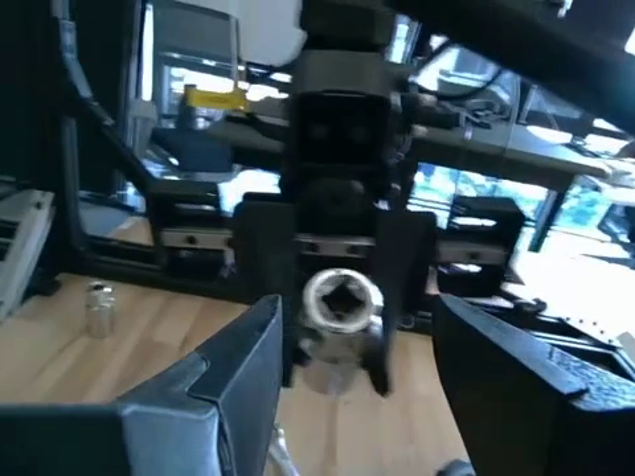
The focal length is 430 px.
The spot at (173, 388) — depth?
6.2 centimeters
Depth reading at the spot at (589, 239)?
265.5 centimeters
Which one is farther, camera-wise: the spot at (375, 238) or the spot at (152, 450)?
the spot at (375, 238)
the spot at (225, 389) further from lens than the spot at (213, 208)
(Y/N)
N
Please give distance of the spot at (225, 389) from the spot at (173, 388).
0.7 centimeters
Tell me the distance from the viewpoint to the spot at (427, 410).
43.6 centimeters
